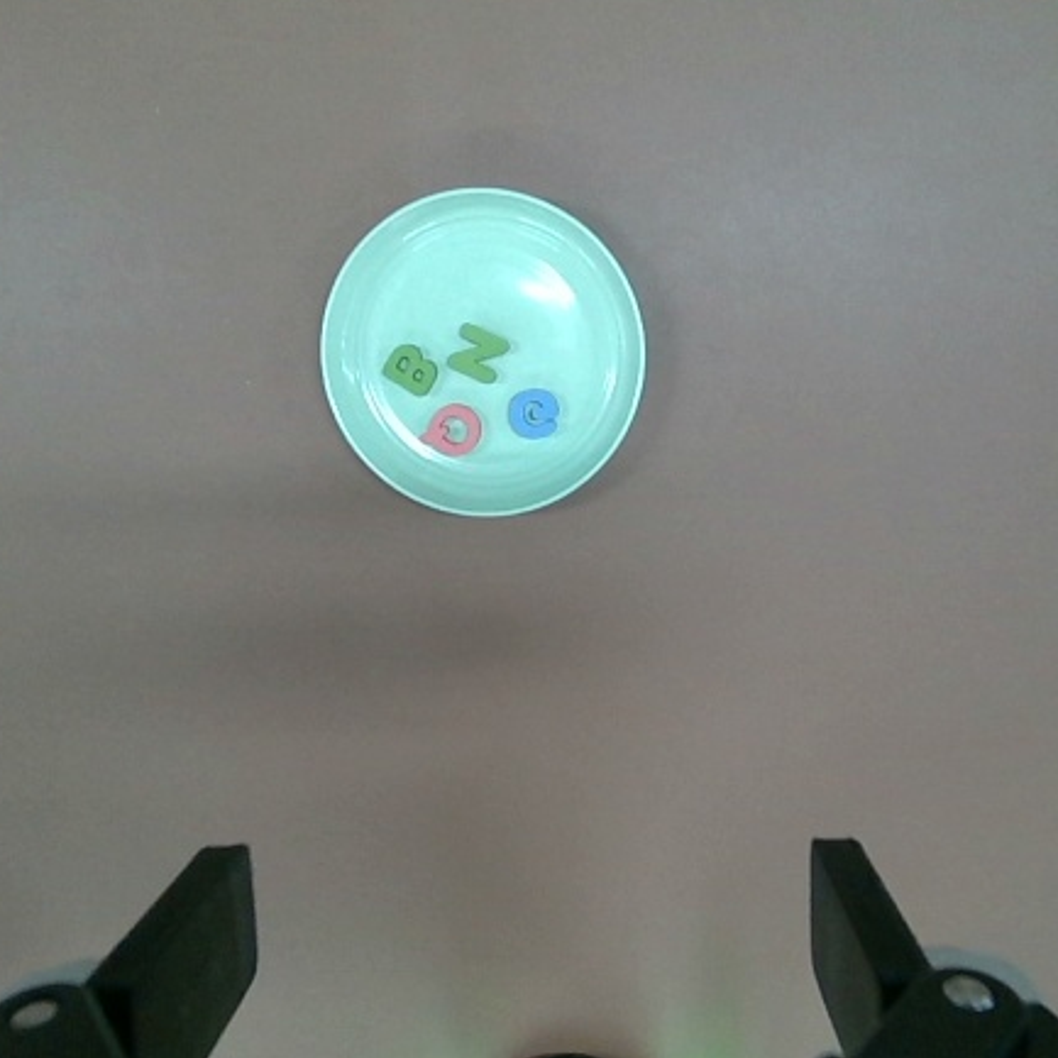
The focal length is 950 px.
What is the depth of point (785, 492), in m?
0.611
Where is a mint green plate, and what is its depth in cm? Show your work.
Pixel: (482, 328)
Edges: (483, 189), (483, 514)
Size in pixels = 514 - 189 = 325 px
Physical size ≈ 19.8 cm
Distance from the camera = focal length × physical size / size in pixels = 950 × 19.8 / 325 = 57.9 cm
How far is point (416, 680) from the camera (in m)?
0.644
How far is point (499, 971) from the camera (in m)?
0.685
